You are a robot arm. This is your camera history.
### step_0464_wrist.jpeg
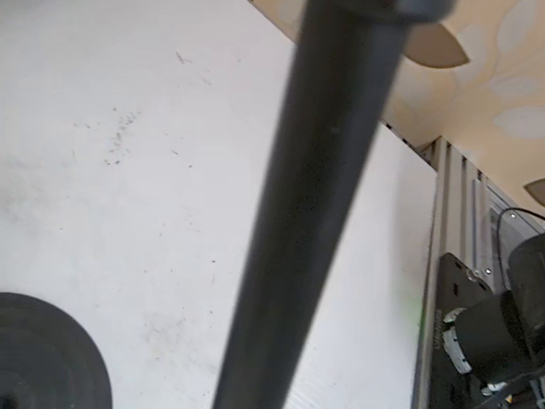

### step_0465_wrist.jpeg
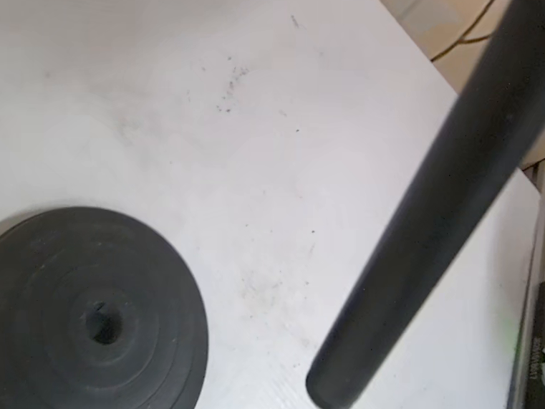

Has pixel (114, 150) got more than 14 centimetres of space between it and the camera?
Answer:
Yes.
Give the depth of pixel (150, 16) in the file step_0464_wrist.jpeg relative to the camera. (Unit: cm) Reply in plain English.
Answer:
Pixel (150, 16) in the file step_0464_wrist.jpeg appears at a camera distance of 44.1 centimetres.
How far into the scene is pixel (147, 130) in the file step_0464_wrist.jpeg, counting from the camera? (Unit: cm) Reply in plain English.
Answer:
The distance between the lens and pixel (147, 130) in the file step_0464_wrist.jpeg is 37.2 centimetres.
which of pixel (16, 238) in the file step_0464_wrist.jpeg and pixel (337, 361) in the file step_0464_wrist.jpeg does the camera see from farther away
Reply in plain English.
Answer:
As for pixel (16, 238) in the file step_0464_wrist.jpeg and pixel (337, 361) in the file step_0464_wrist.jpeg, the farther away is pixel (337, 361) in the file step_0464_wrist.jpeg.
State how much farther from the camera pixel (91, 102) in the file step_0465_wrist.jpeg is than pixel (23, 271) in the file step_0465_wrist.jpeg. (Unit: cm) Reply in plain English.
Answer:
The additional distance from the camera to pixel (91, 102) in the file step_0465_wrist.jpeg, beyond pixel (23, 271) in the file step_0465_wrist.jpeg, is 7.1 centimetres.
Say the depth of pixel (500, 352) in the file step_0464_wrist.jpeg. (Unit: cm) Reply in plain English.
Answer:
The distance between the camera and pixel (500, 352) in the file step_0464_wrist.jpeg comes out to 41.2 centimetres.
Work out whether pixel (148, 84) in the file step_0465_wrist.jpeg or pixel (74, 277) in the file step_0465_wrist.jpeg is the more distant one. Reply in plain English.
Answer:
Ranking pixel (148, 84) in the file step_0465_wrist.jpeg and pixel (74, 277) in the file step_0465_wrist.jpeg by depth, the farther comes out as pixel (148, 84) in the file step_0465_wrist.jpeg.
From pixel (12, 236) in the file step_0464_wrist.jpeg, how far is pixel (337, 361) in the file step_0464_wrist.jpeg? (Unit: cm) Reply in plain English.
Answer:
The estimated distance from pixel (337, 361) in the file step_0464_wrist.jpeg to pixel (12, 236) in the file step_0464_wrist.jpeg is 24.1 centimetres.
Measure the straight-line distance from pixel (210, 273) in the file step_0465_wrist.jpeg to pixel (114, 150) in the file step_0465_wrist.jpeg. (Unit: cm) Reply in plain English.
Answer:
The distance separating pixel (210, 273) in the file step_0465_wrist.jpeg and pixel (114, 150) in the file step_0465_wrist.jpeg is roughly 8.4 centimetres.
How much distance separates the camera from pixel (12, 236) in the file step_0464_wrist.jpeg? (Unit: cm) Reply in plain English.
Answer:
Along the camera's viewing axis, pixel (12, 236) in the file step_0464_wrist.jpeg is 27.4 centimetres out.
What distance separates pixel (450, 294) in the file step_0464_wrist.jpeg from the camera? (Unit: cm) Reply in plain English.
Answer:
Judging by eye, pixel (450, 294) in the file step_0464_wrist.jpeg is 48.5 centimetres from the camera.
